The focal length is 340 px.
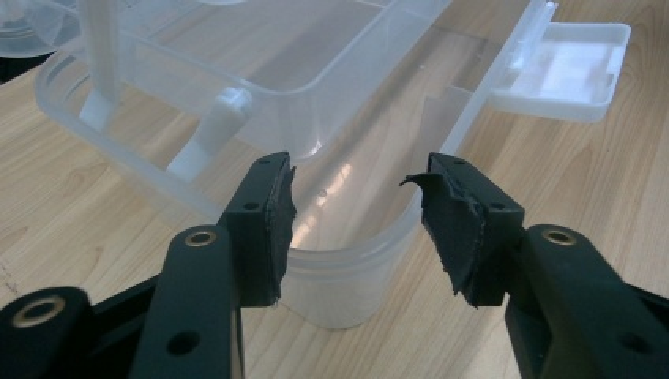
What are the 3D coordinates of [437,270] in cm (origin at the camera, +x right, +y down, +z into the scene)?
(6.2, 4.8, 20.1)

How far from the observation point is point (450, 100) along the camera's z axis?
28.8 centimetres

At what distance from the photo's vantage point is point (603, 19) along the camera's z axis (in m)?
0.352

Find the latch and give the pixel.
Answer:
[565, 71]

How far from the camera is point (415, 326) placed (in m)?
0.183

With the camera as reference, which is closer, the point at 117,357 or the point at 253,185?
the point at 117,357

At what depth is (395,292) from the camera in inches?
7.65

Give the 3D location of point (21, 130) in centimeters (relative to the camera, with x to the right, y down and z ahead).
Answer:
(-27.0, -5.1, 29.3)

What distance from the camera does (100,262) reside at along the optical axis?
215 millimetres

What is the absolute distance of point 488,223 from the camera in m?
0.079

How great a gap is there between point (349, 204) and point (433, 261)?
2.55 inches

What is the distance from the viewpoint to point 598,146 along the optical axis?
25.1 centimetres

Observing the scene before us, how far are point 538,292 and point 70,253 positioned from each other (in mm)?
263

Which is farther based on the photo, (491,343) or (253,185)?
(491,343)

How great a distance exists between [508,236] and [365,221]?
0.146 metres

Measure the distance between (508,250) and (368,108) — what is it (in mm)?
223

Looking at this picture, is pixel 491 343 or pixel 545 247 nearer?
pixel 545 247

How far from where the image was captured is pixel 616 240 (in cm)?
20.7
